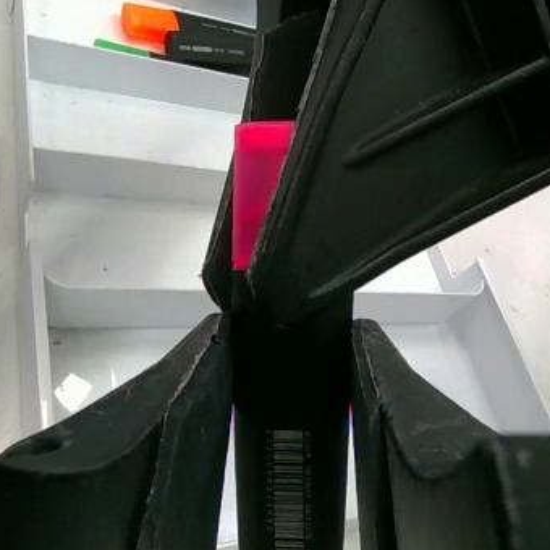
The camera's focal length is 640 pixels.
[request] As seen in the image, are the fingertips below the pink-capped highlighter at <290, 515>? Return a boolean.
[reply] False
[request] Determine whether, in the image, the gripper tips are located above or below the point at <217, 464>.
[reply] Above
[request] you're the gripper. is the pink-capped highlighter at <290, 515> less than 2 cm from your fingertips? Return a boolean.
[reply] False
